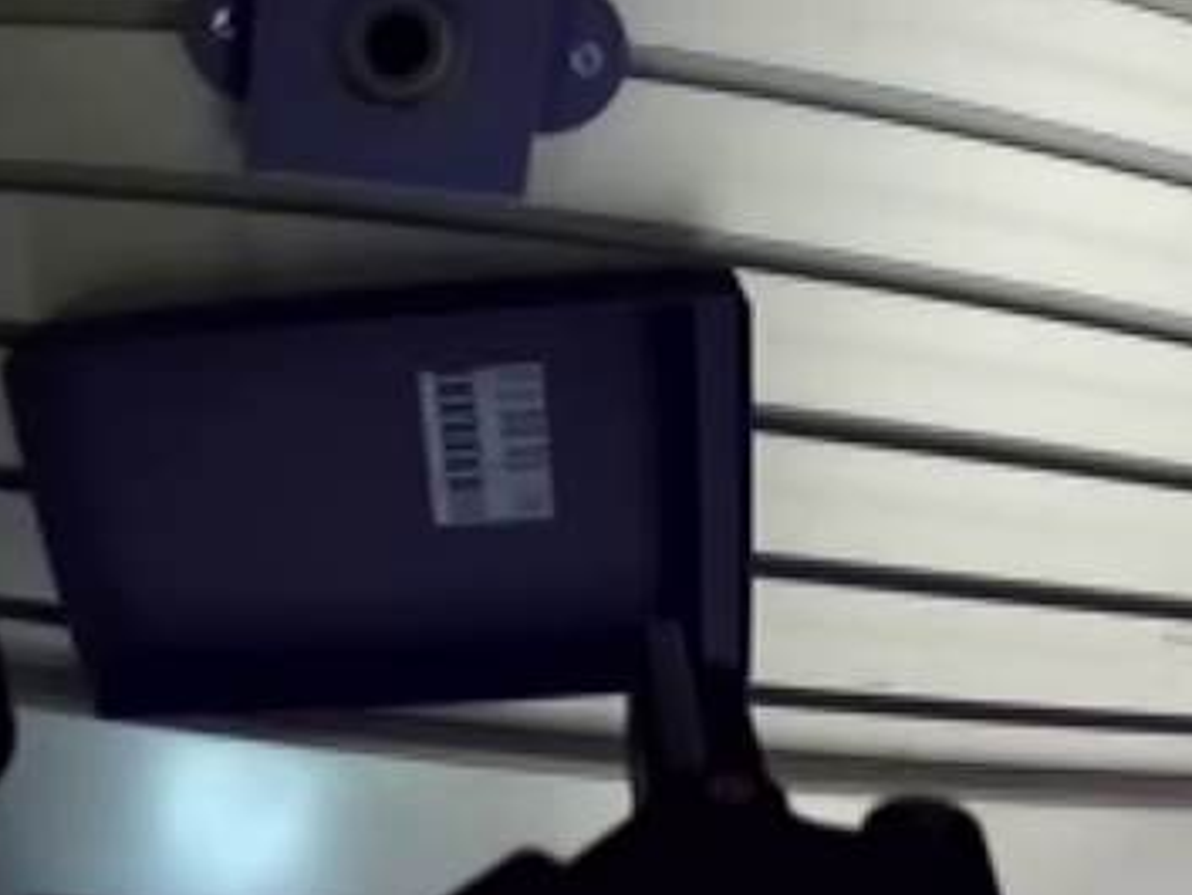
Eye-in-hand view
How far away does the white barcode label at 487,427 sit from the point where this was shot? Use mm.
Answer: 379
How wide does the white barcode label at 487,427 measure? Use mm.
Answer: 37
